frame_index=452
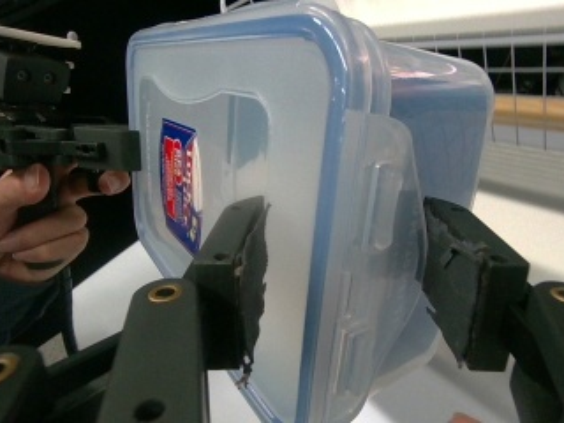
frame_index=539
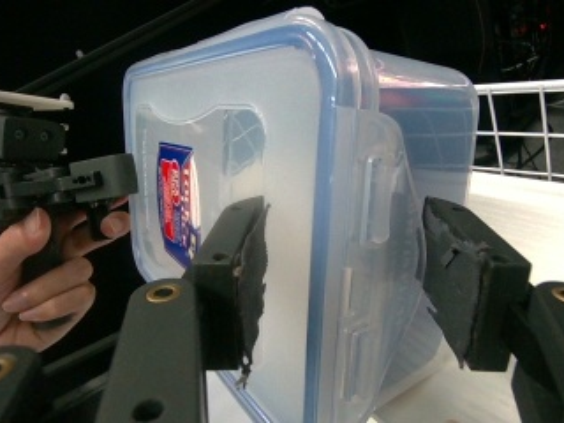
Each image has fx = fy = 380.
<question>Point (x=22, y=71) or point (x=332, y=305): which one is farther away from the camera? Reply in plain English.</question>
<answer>It's point (x=22, y=71).</answer>
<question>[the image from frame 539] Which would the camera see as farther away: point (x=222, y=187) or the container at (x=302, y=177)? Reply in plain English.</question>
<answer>Point (x=222, y=187), it's more distant.</answer>
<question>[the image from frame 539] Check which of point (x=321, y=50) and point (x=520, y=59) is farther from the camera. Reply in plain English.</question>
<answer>Looks like point (x=520, y=59).</answer>
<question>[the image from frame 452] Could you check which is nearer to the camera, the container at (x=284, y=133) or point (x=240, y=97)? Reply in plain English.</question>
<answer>Should be the container at (x=284, y=133).</answer>
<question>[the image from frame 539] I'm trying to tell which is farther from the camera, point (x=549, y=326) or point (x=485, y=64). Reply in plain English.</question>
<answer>The more distant is point (x=485, y=64).</answer>
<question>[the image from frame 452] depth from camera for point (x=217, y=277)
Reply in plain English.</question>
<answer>The depth is 70 mm.</answer>
